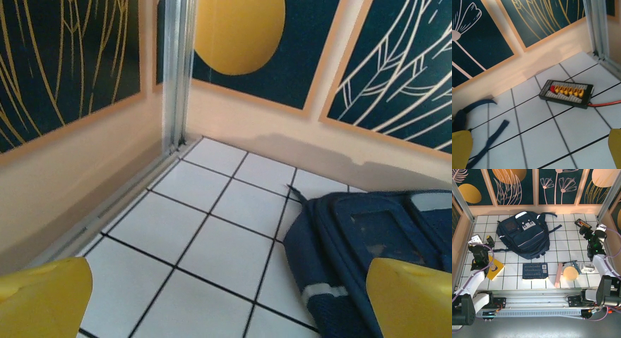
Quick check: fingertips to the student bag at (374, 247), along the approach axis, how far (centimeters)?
Approximately 18.6 cm.
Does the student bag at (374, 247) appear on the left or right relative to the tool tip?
Right.
